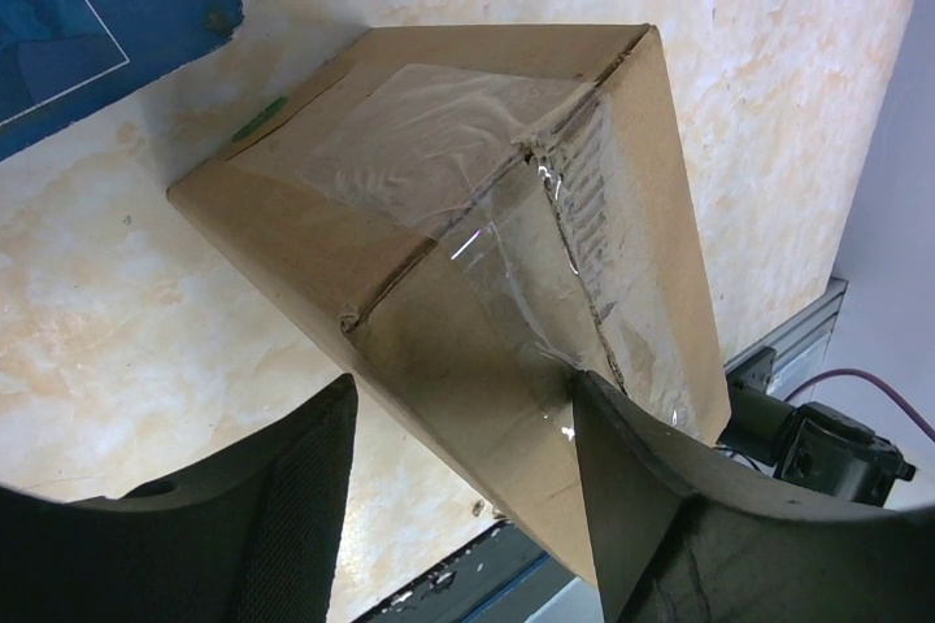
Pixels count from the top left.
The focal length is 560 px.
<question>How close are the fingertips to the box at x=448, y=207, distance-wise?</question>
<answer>60 mm</answer>
